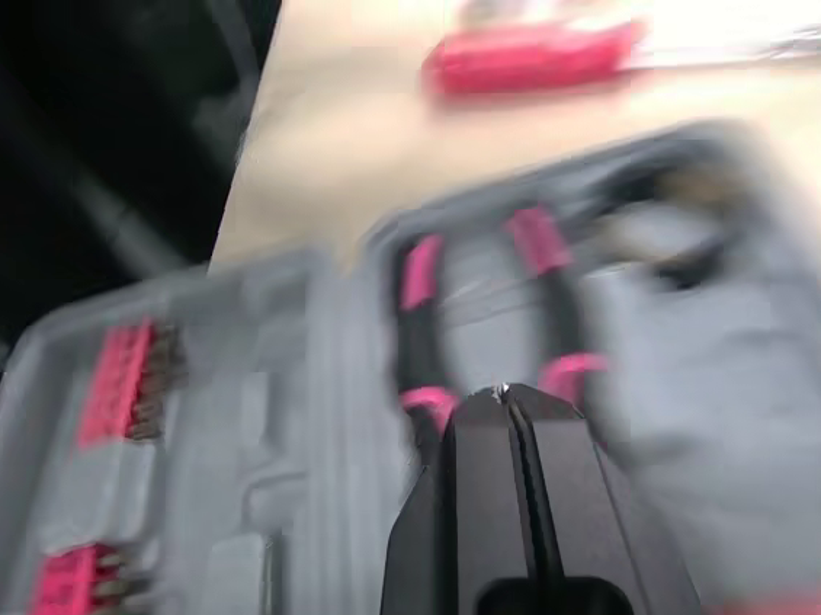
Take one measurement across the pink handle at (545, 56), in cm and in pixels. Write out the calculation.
Physical size ≈ 8.7 cm
Opposite edges: (424, 65), (634, 50)
Apparent size = sqrt((634 - 424)^2 + (65 - 50)^2) = 211 px
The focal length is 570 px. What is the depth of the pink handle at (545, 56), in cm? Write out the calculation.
Distance = focal length * physical size / apparent size = 570 * 8.7 / 211 = 23.5 cm
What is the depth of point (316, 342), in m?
0.18
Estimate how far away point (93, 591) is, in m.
0.15
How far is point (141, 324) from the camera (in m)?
0.19
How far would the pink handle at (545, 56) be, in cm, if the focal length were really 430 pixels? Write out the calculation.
Distance = focal length * physical size / apparent size = 430 * 8.7 / 211 = 17.7 cm
